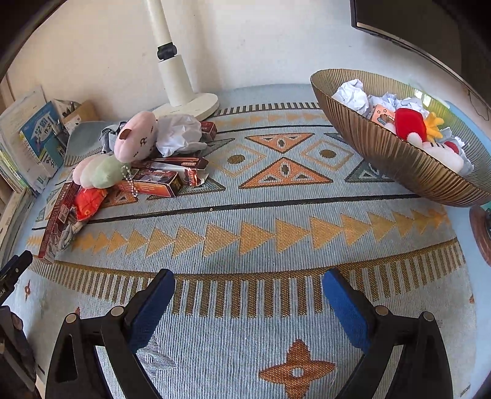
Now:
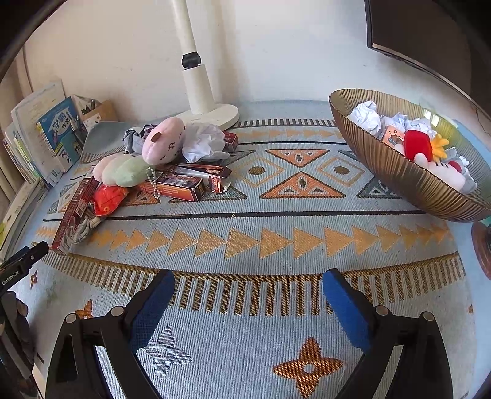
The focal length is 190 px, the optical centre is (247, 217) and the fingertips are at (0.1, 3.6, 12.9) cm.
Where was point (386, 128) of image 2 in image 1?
[375, 108]
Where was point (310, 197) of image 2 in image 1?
[294, 185]
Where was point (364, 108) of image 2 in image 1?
[350, 87]
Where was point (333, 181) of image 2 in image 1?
[319, 166]
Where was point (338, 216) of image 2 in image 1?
[326, 204]
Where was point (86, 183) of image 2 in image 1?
[67, 188]
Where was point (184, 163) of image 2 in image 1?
[160, 158]
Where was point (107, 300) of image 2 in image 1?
[93, 306]
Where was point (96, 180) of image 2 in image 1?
[76, 183]
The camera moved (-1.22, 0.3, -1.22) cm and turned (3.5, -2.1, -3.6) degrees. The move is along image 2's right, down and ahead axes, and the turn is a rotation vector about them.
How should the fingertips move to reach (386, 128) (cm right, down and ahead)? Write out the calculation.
In image 1: (375, 108)
Lens distortion: too large to triangulate
Estimated depth ≈ 15.3 cm
Right of the camera ≈ 15.6 cm
Down from the camera ≈ -10.0 cm
From the fingertips = (right, down, depth) - fingertips = (15.6, -10.0, 15.3) - (0.1, 3.6, 12.9) = (15.5, -13.6, 2.4) cm
Is that point where the fingertips would close? no
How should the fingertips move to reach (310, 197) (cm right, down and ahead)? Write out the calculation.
In image 1: (294, 185)
Lens distortion: small
Corrected for the turn = (294, 185) rotated by (-3.5, 2.1, 3.6) degrees = (303, 200)
Parallax in x = 303 - 310 = -7 px, too small to triangulate
Estimated depth ≈ 17.8 cm
Right of the camera ≈ 6.2 cm
Down from the camera ≈ -1.9 cm
From the fingertips = (right, down, depth) - fingertips = (6.2, -1.9, 17.8) - (0.1, 3.6, 12.9) = (6.1, -5.5, 4.9) cm
Is that point where the fingertips would close? no
